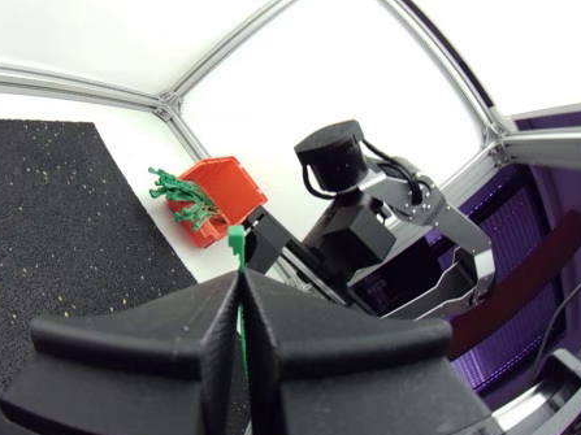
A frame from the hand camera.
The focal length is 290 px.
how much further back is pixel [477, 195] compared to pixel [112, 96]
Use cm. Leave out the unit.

184.6

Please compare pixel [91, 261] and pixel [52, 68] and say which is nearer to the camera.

pixel [91, 261]

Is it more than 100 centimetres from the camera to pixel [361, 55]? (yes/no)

No

